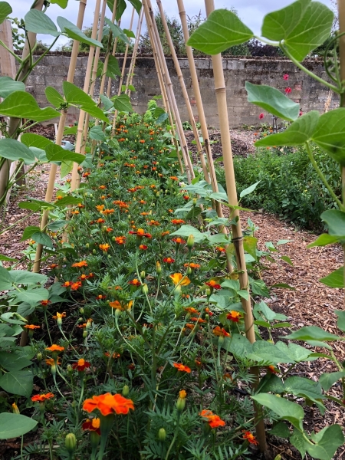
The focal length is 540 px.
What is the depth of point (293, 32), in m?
0.894
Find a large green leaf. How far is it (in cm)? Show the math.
Position in the image: (220, 33)
Endpoints: (187, 43), (244, 24)
Apparent size = √((244 - 187)² + (43 - 24)²) = 60 px
Physical size ≈ 10.0 cm
Distance from the camera = focal length · physical size / apparent size = 540 · 10.0 / 60 = 90.0 cm
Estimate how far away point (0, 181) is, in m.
1.089
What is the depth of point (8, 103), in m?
0.958
